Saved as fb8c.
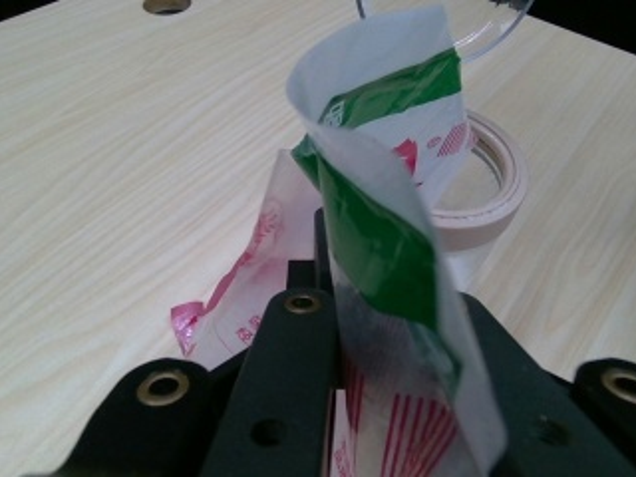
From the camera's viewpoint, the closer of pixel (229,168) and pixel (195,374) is pixel (195,374).
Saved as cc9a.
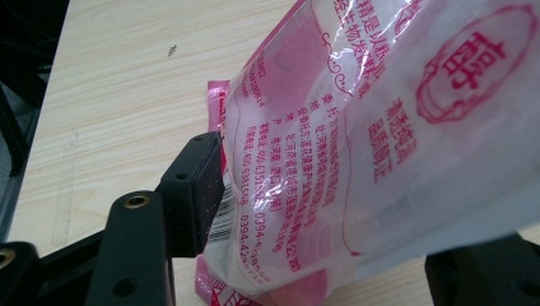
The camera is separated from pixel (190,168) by 7.7 cm.
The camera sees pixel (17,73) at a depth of 108.2 cm.
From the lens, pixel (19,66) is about 108.0 cm away.
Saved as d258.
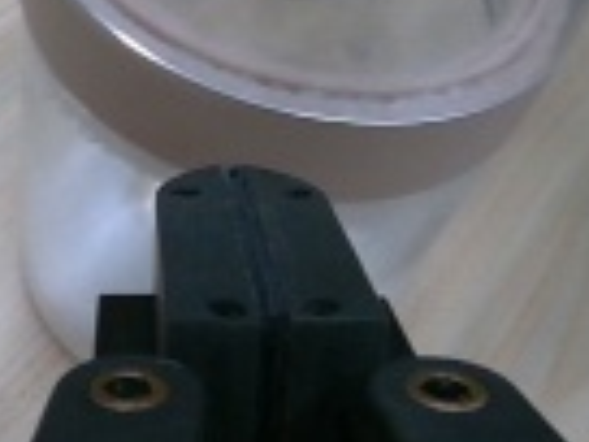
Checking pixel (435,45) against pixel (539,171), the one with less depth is pixel (435,45).
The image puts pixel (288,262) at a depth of 9.1 cm.
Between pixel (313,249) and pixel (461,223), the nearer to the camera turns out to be pixel (313,249).
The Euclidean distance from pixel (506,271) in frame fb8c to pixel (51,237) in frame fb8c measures 28.3 cm.
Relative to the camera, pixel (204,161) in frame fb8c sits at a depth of 31.0 cm.
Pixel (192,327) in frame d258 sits 8.3 cm from the camera.
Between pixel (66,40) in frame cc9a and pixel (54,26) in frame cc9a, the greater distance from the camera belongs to pixel (54,26) in frame cc9a.
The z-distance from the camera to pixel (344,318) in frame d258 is 8.3 cm.
